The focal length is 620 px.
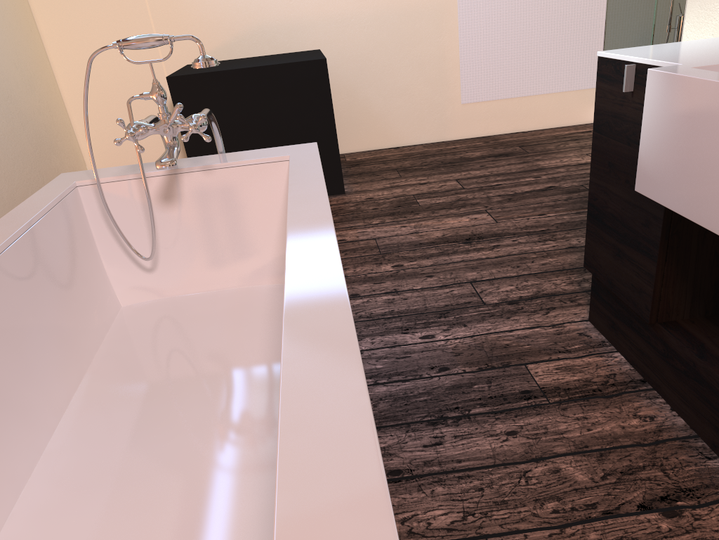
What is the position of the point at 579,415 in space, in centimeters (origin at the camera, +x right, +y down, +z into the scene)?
(59, 32, 166)

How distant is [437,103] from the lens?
468 cm

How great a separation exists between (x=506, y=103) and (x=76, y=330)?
395 cm

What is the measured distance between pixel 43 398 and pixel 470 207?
2.44 metres

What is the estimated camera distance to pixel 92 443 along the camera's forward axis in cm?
128

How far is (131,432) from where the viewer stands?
51.1 inches

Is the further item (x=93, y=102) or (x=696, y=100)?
(x=93, y=102)

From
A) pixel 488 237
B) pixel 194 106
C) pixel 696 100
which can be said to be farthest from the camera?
pixel 194 106

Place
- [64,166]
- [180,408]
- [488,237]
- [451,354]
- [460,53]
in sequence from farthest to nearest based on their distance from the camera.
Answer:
[460,53] → [64,166] → [488,237] → [451,354] → [180,408]

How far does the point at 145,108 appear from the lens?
4.48 meters

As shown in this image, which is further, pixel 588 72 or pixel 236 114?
pixel 588 72

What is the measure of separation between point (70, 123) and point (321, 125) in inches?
81.3

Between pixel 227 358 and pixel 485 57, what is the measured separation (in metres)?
3.78

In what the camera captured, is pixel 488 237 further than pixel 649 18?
No

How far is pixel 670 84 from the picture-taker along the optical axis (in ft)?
4.09

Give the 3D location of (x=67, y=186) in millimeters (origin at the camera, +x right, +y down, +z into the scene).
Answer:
(-822, -305, 1754)

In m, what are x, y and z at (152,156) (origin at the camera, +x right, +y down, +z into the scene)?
(-1.54, -1.03, 4.64)

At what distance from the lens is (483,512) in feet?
4.61

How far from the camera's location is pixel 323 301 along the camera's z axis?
910 mm

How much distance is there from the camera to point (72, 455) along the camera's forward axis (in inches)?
49.3

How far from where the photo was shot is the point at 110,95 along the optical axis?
14.5 feet

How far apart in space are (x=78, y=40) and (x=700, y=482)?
4464mm

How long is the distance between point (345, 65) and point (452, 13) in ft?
2.74
